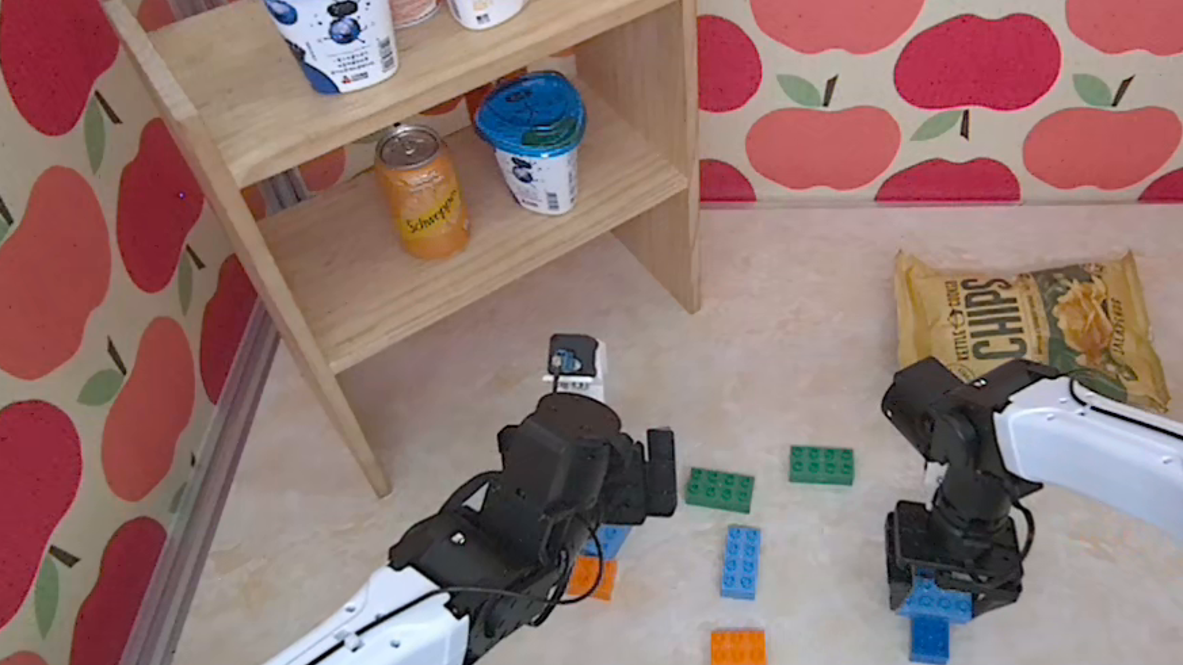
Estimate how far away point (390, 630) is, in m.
0.534
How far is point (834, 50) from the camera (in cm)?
111.9
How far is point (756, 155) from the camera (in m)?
1.219
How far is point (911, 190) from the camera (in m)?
1.254
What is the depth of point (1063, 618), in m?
0.904
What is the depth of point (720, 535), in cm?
95.8
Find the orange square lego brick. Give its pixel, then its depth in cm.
(732, 650), 87.1 cm
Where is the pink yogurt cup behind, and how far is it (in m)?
(420, 4), 0.760 m
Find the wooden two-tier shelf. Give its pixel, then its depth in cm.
(614, 22), 78.5 cm
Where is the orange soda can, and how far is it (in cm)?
(420, 184), 81.8 cm
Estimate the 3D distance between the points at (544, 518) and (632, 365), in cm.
47.8
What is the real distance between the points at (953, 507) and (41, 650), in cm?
75.1
